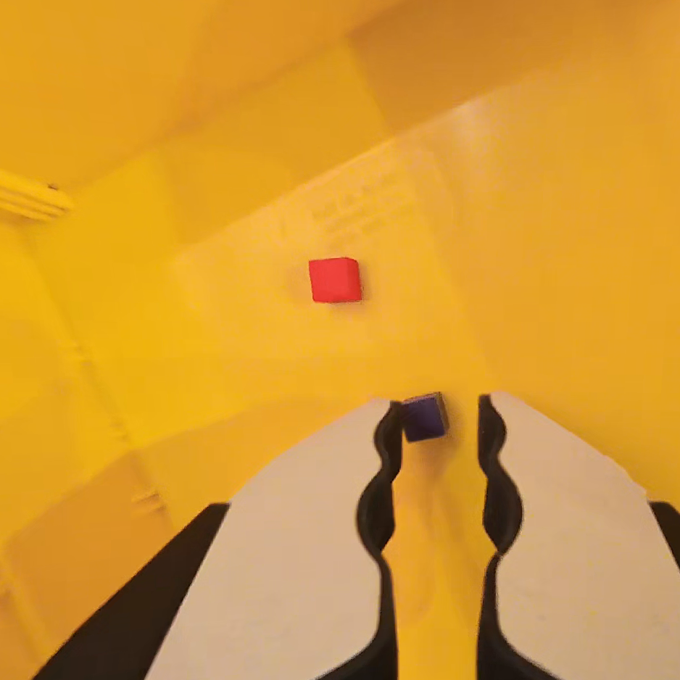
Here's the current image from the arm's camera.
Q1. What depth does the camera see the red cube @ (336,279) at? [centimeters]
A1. 15.1

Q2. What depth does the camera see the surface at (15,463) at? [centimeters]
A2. 15.2

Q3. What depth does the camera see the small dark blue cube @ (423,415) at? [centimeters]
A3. 14.7

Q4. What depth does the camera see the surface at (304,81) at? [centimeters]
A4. 16.2

